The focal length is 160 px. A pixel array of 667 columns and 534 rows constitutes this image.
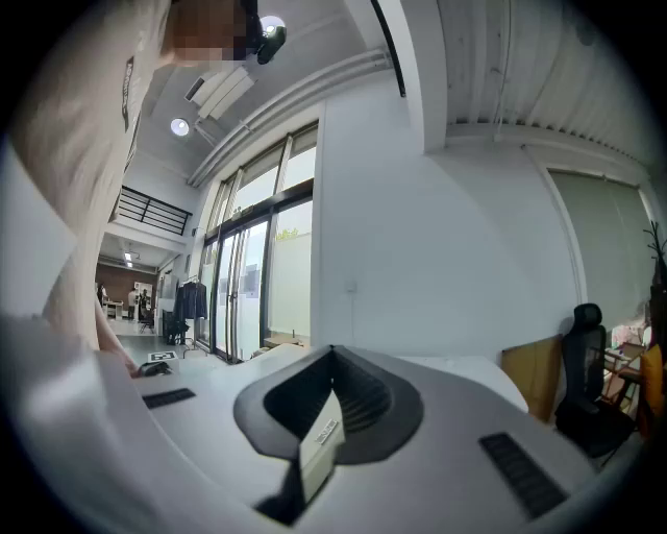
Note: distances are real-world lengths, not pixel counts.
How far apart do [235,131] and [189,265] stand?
327.5 cm

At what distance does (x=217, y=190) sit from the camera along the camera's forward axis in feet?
11.699

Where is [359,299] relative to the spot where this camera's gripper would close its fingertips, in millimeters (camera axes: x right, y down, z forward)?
(192, 208, 1052)

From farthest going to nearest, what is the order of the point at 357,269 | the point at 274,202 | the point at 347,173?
the point at 274,202, the point at 347,173, the point at 357,269

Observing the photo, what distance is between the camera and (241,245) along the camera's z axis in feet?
7.974

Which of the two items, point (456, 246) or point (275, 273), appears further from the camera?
point (275, 273)

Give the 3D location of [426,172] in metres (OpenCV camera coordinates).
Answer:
(0.779, -0.782, 1.105)

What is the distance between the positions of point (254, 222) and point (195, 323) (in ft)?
9.203

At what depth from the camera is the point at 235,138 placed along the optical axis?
2.764 metres

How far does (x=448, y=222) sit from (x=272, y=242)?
203.7cm

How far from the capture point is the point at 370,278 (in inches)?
45.39

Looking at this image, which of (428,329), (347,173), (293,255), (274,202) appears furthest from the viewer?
(274,202)

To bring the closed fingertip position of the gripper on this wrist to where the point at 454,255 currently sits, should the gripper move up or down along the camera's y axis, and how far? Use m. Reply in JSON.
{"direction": "up", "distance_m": 0.123}

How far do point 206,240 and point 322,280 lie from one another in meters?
3.595

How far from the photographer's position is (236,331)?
83.45 inches

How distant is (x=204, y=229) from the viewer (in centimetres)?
325.5

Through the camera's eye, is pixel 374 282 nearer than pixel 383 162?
Yes

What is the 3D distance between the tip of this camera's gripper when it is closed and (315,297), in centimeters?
121.9

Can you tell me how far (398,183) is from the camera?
1195 millimetres

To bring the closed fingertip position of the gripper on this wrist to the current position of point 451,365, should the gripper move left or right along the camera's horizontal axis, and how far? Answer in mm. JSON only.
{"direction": "right", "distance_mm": 575}

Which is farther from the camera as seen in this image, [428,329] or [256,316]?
[256,316]

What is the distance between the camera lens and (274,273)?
200.1 cm

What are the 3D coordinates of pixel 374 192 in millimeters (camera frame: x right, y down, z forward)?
(349, -632, 1273)

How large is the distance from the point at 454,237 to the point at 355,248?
2.446 ft

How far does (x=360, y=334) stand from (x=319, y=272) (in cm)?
59.4

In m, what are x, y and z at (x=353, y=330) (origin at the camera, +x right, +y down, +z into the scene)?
(0.145, 0.488, 1.127)

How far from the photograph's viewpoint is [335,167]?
1.523 metres
